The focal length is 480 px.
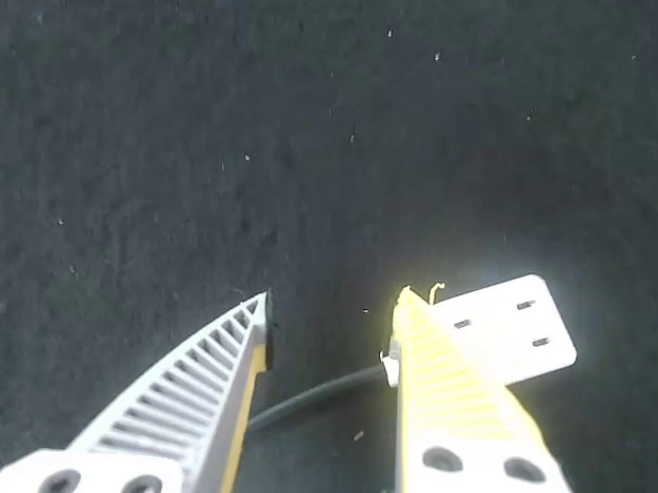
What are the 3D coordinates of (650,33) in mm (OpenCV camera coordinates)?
(147, -98, 219)

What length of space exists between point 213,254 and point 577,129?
15.6cm

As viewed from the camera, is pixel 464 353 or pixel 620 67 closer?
pixel 464 353

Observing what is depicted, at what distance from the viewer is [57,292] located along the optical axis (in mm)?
169

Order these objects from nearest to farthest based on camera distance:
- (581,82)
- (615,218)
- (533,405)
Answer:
(533,405), (615,218), (581,82)

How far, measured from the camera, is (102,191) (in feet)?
0.603

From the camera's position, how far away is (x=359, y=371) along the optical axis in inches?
6.45

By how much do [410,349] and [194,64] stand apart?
16.4 centimetres

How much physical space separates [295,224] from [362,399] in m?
0.067

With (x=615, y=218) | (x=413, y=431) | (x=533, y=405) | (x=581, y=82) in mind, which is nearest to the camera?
(x=413, y=431)

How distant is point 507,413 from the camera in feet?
0.275

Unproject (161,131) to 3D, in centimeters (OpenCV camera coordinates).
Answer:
(-6.8, -4.7, 19.4)

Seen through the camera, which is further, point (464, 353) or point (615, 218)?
point (615, 218)

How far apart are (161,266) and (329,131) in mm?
85

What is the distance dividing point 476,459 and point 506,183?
13.7 cm

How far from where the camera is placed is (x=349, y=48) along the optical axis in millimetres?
211

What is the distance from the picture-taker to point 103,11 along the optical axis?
0.216 meters

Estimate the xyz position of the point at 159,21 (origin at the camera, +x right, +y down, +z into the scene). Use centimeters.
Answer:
(-7.7, -10.2, 21.4)

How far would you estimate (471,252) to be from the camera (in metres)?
0.180

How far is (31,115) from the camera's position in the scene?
0.639 feet

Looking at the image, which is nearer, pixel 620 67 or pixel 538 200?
pixel 538 200

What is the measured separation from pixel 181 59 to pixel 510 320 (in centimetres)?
17.0

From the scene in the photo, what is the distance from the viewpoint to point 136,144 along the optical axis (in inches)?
7.54
